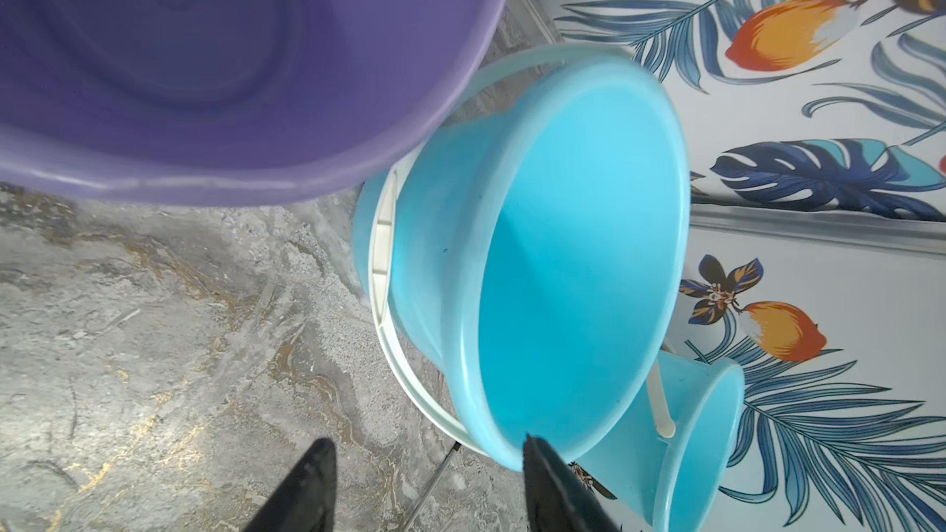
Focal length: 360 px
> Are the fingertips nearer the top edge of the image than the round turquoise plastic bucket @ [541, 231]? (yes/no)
no
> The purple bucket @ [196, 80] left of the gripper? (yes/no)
yes
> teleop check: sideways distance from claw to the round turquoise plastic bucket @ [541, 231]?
95 millimeters right
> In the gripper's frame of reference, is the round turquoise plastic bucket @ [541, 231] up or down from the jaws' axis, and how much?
32 millimeters down
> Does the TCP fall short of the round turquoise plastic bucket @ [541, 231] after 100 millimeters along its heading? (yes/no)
yes
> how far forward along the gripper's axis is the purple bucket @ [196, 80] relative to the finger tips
181 millimeters
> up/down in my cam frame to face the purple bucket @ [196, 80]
up
